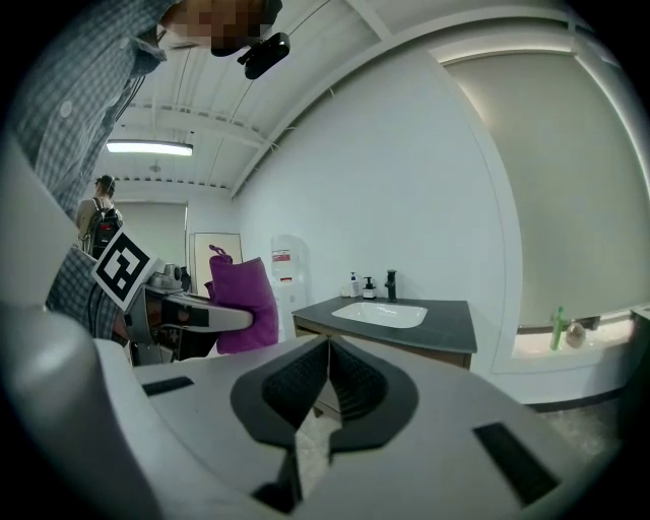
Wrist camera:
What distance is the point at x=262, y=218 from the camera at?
~82.4 in.
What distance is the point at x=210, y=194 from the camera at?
~110.4 in.
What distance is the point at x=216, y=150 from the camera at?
~75.0 in.
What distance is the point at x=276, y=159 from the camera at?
~72.0 in.
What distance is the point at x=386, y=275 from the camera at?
~36.8 in.
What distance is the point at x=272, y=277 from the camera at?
~56.7 in.
